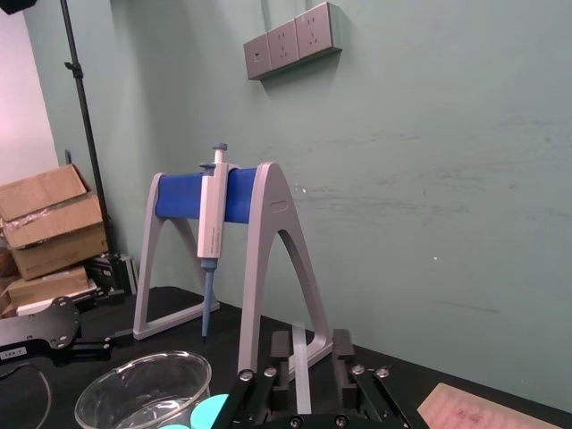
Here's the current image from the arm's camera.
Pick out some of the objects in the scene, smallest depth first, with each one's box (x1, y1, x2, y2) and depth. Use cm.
1. clear glass beaker: [75, 351, 211, 429], 29.7 cm
2. blue pipette stand: [133, 163, 332, 371], 39.7 cm
3. white pipette: [198, 143, 236, 342], 43.5 cm
4. grey wall socket: [244, 2, 341, 80], 71.0 cm
5. cardboard box: [17, 279, 97, 316], 152.2 cm
6. cardboard box: [8, 267, 88, 307], 154.4 cm
7. cardboard box: [0, 165, 107, 280], 160.0 cm

